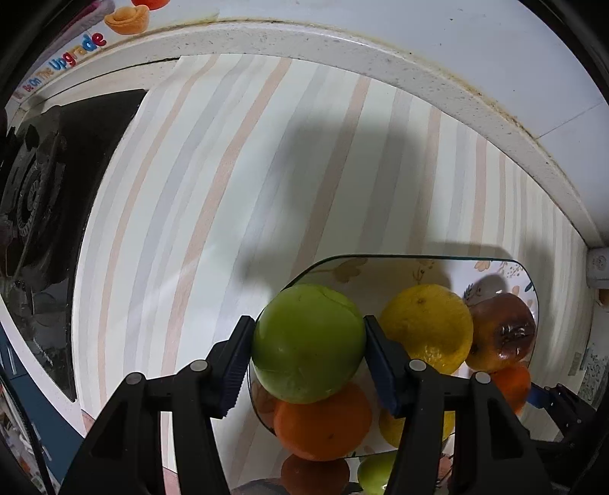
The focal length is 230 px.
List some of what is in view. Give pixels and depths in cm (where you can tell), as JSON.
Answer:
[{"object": "green apple", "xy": [308, 342], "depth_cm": 9.0}, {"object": "flowered plate", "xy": [380, 261], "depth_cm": 14.4}, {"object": "black stove", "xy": [34, 190]}]

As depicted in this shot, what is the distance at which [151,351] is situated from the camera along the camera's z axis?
0.521 ft

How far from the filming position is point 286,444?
10.7 centimetres

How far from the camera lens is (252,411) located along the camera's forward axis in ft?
0.526

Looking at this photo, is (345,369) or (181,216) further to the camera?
(181,216)

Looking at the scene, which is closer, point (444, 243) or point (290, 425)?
point (290, 425)

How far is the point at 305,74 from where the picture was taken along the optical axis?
17.5cm

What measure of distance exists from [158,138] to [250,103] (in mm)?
93

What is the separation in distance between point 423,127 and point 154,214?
0.256 m

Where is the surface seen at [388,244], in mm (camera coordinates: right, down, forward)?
(63, -11, 171)

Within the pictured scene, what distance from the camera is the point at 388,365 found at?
0.246 feet

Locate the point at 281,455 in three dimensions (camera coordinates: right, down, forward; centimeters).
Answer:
(-2.3, 18.1, 15.9)

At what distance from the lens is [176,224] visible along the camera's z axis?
0.541ft

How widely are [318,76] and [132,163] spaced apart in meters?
0.198

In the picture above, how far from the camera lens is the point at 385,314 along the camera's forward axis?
0.128 m

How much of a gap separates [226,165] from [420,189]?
0.161 meters

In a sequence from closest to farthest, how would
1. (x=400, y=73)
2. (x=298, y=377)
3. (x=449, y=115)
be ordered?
(x=298, y=377) < (x=400, y=73) < (x=449, y=115)

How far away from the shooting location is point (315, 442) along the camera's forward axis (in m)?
0.103
